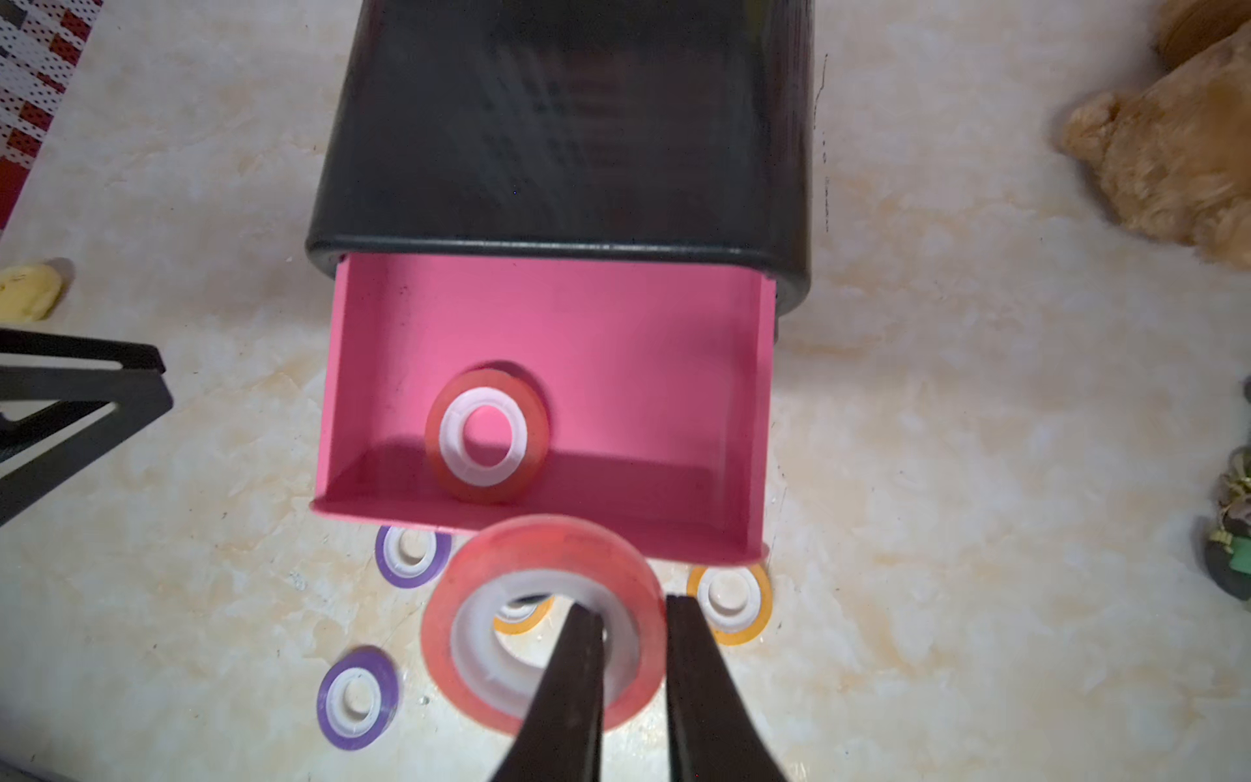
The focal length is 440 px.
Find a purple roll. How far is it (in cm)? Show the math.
Position in the image: (354, 723)
Opposite edges: (329, 669), (386, 727)
Apparent size = sqrt((386 - 329)^2 + (727 - 669)^2) = 81 px
Actual size ≈ 5.5 cm
Depth = focal length * actual size / apparent size = 440 * 5.5 / 81 = 29.9 cm
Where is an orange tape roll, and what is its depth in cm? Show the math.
Position in the image: (479, 484)
Opposite edges: (456, 496), (515, 378)
Apparent size = sqrt((515 - 456)^2 + (496 - 378)^2) = 132 px
Actual size ≈ 5.5 cm
Depth = focal length * actual size / apparent size = 440 * 5.5 / 132 = 18.3 cm
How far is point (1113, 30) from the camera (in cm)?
33.6
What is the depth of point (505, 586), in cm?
8.8
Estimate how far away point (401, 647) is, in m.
0.313
